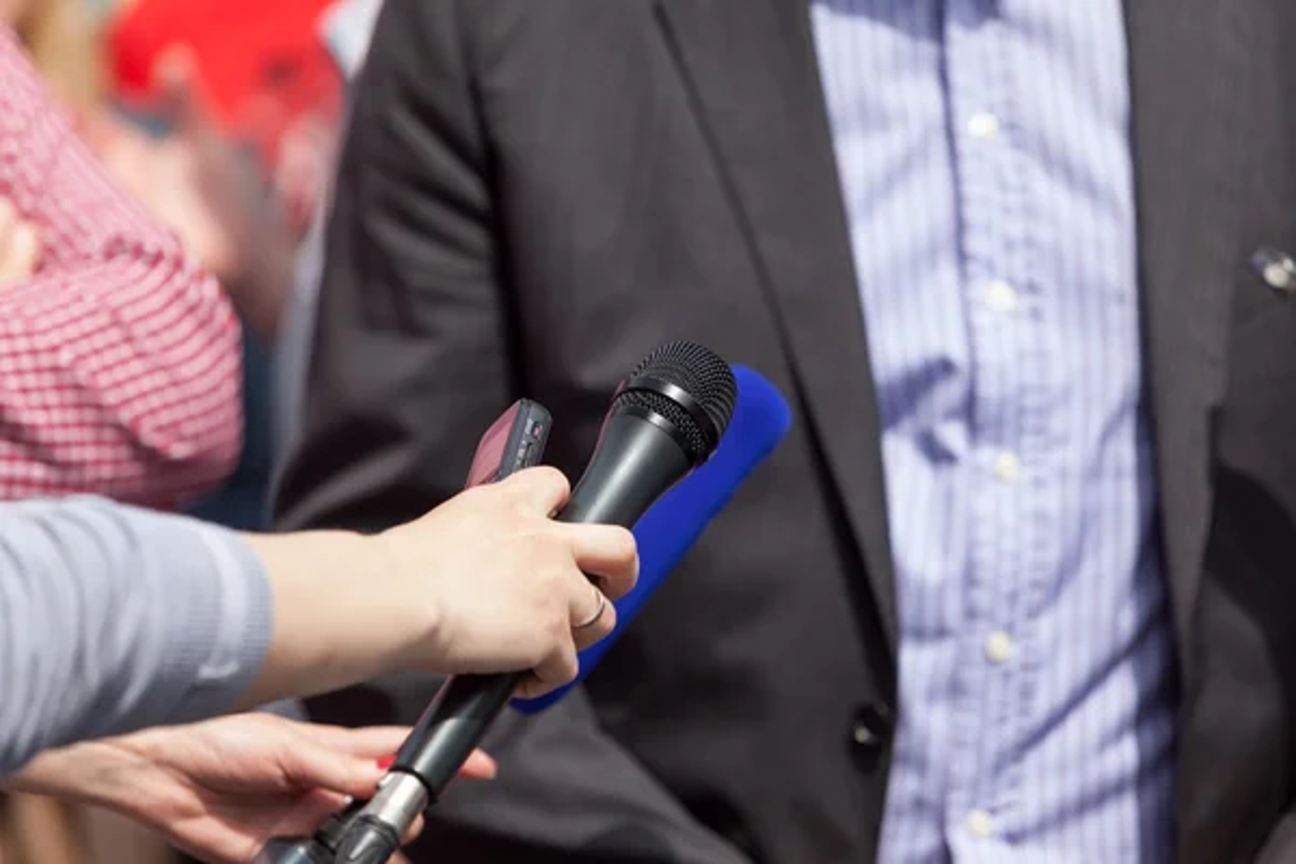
The camera sees the microphone handle at a depth of 4.0 feet.
Comparing how far the shirt cuff and the blue foam windscreen are from the camera, the nearer is the shirt cuff.
Of the microphone grille head and the spot at <1204, 642>, the camera is farther from the spot at <1204, 642>.
The spot at <52, 169> sits 5.2 feet from the camera.
